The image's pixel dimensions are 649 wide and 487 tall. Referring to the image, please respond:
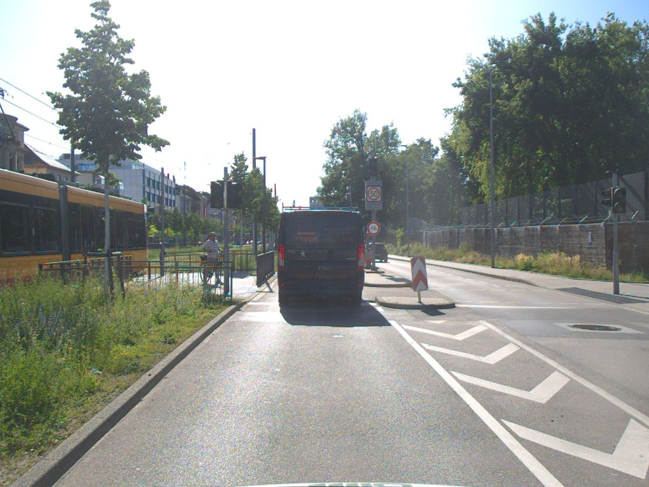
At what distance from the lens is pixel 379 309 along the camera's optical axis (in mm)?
14695

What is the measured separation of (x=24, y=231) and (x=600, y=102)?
119 ft

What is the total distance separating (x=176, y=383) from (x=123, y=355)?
1.38 metres

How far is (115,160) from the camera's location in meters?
13.8

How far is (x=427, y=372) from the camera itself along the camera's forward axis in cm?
766

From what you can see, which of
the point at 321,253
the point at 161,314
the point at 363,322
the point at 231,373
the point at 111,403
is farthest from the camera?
the point at 321,253

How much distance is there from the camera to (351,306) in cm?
1514

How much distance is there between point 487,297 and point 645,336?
7206 millimetres

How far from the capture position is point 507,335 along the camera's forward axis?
424 inches

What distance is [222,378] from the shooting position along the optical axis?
7188 millimetres

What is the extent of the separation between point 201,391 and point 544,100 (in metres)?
40.4

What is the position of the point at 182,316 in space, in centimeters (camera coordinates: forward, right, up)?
(1225, -265, -131)

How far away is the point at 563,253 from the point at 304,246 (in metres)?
18.6

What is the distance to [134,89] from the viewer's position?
13.8 meters

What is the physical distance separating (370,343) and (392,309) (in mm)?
4937

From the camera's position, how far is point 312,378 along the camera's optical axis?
7294 mm

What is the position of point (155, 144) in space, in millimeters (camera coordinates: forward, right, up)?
(13974, -3596, 2020)

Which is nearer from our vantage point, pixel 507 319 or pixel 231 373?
pixel 231 373

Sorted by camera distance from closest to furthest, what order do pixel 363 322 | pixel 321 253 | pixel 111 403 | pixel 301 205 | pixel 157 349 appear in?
pixel 111 403, pixel 157 349, pixel 363 322, pixel 321 253, pixel 301 205

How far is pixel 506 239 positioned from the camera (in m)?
38.9

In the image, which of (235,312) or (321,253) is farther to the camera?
(321,253)

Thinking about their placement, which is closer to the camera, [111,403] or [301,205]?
[111,403]

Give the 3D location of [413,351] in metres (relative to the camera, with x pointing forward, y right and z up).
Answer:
(9.10, 1.23, -1.43)
